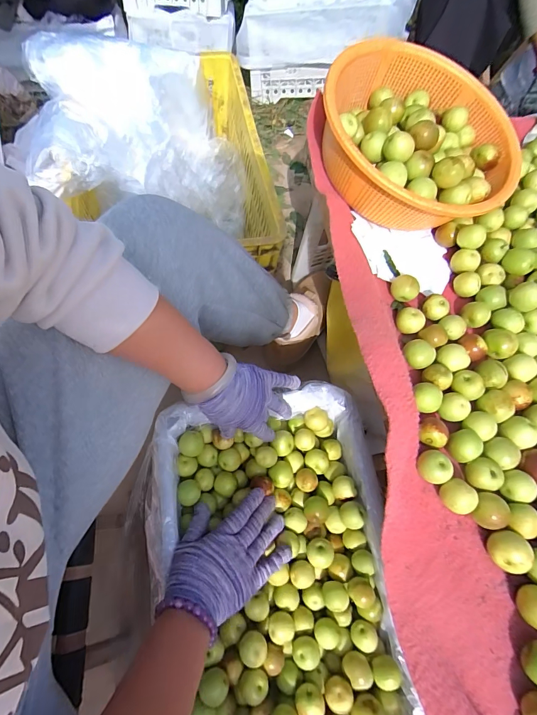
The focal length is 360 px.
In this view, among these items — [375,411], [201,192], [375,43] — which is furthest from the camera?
[201,192]

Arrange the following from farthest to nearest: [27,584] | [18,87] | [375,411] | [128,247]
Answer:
[18,87], [375,411], [128,247], [27,584]

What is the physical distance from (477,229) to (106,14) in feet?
4.09

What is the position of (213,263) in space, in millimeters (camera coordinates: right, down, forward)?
(-69, -117, 433)

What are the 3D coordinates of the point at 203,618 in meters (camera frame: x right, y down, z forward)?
(-0.068, 0.265, 0.368)

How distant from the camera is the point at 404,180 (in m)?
0.42

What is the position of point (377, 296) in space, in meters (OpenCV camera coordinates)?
(0.125, -0.071, 0.424)

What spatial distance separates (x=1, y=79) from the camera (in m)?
1.00

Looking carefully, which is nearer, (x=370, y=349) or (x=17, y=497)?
(x=17, y=497)

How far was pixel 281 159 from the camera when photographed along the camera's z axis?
42.63 inches

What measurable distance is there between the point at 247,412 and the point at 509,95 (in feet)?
3.04

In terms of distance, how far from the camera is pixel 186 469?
0.50m

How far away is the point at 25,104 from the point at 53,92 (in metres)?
0.62

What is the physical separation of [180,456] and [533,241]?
54.1 centimetres

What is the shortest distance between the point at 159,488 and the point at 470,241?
508 mm

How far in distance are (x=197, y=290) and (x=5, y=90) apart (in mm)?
1187

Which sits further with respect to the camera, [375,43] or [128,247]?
[375,43]

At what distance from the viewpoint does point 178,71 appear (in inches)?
29.24

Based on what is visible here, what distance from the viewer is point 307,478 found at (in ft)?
1.69

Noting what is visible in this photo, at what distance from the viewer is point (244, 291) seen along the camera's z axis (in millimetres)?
503

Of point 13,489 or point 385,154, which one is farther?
point 385,154

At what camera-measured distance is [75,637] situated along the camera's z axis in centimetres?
36.1

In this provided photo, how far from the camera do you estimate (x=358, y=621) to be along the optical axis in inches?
18.02
